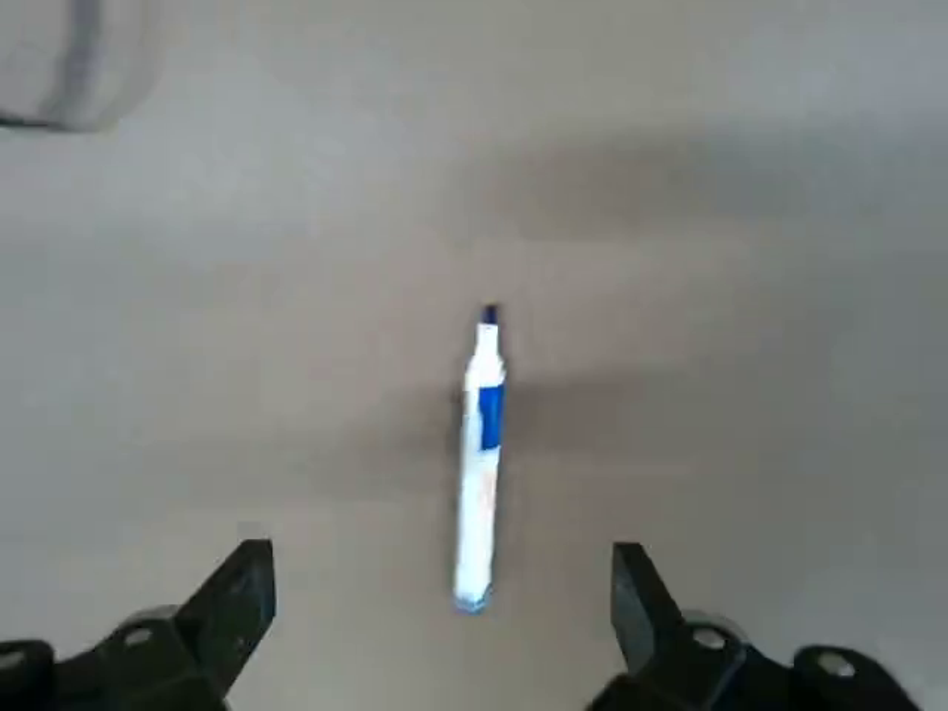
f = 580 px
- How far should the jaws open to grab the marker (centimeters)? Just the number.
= 1.7
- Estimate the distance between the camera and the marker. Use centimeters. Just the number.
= 23.9
